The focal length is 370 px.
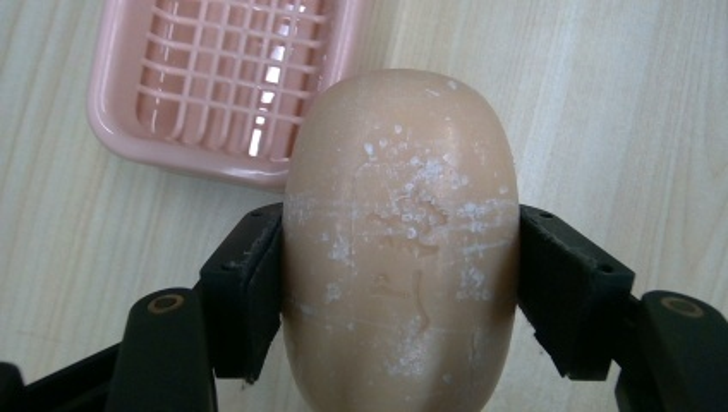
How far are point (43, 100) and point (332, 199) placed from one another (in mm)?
160

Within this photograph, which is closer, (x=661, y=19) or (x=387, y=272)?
(x=387, y=272)

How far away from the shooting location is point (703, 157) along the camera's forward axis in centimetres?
15.3

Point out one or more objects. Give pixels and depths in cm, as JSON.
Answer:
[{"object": "dish", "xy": [225, 78], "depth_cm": 14.1}]

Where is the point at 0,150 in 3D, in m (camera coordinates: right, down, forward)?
(-0.155, -0.024, 0.158)

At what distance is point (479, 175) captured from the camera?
0.253 feet

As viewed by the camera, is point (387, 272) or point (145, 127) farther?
point (145, 127)

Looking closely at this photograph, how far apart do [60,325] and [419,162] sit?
0.566 ft

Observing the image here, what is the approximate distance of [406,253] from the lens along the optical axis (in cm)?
7.3

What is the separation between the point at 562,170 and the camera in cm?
15.4

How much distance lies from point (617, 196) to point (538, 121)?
45 millimetres

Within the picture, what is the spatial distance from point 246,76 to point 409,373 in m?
0.120

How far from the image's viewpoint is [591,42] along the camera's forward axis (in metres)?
0.154

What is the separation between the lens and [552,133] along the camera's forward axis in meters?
0.154

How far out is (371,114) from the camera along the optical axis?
3.03 inches

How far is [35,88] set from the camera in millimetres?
158

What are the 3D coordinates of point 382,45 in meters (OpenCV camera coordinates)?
(0.007, -0.067, 0.155)

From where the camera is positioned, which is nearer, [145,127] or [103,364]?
[103,364]
